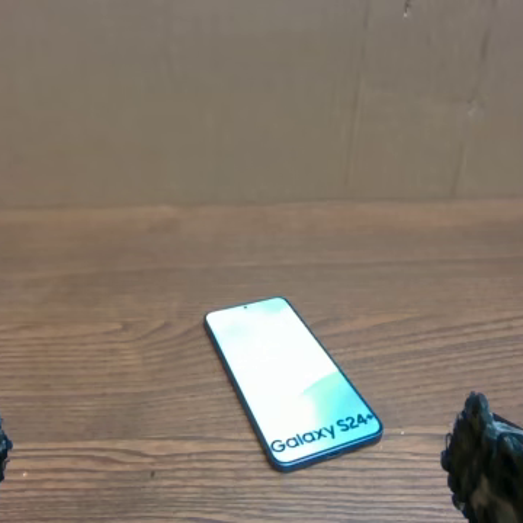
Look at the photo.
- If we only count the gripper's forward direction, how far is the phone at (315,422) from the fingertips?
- 6.0 in
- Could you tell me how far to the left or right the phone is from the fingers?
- right: 2.0 in
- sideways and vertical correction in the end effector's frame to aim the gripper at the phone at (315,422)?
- right: 2.0 in / down: 5.9 in
